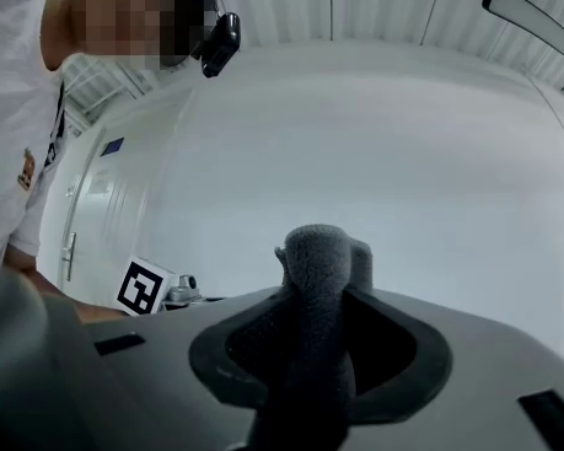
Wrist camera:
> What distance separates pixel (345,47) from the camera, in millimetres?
~846 mm
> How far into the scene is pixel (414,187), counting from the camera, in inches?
~22.8 in
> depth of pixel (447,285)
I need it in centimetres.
~48.6 cm
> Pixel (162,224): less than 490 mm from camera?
no
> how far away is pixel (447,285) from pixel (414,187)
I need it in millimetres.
~386 mm
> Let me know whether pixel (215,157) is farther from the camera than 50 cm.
yes
